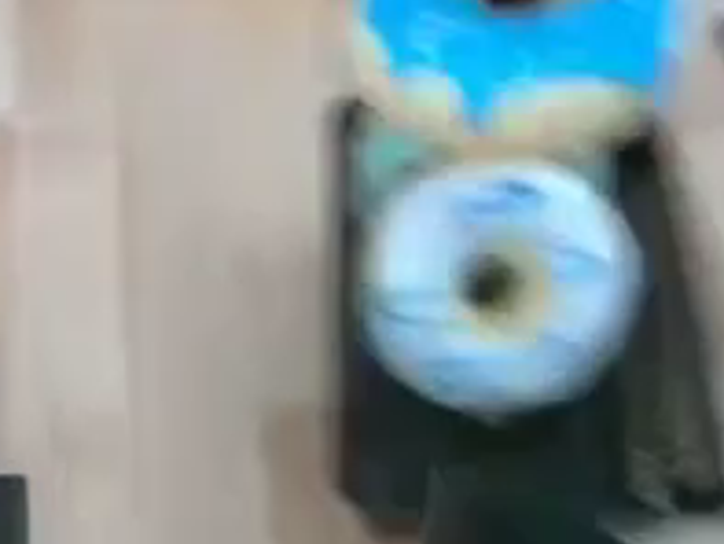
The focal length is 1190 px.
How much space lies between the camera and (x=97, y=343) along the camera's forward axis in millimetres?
429

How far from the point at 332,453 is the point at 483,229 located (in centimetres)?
9.2

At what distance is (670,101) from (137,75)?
0.22 metres

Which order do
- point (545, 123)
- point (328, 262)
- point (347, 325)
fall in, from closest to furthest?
point (545, 123)
point (347, 325)
point (328, 262)

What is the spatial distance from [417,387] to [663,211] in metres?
0.11

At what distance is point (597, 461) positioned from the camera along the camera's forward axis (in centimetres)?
40.1

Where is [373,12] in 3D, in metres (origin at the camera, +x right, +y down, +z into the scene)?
(0.001, -0.063, 0.297)

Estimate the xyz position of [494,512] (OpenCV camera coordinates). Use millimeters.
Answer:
(10, 19, 97)

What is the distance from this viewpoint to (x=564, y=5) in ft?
0.98

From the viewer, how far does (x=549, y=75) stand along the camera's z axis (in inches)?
11.36

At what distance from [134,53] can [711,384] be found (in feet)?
0.91

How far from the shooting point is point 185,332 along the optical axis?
0.43m

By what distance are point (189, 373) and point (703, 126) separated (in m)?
0.24

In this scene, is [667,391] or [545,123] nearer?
[545,123]

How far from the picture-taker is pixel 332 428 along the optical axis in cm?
41.1

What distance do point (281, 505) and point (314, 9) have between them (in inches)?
9.63

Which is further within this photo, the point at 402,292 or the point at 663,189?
the point at 663,189

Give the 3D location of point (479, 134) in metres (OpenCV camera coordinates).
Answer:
(0.026, -0.032, 0.291)

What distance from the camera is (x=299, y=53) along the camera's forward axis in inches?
20.79

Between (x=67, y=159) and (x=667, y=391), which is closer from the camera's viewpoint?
(x=667, y=391)

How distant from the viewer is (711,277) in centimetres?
47.2

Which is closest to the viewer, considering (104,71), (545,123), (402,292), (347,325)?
(545,123)

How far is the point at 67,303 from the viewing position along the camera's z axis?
0.44 metres
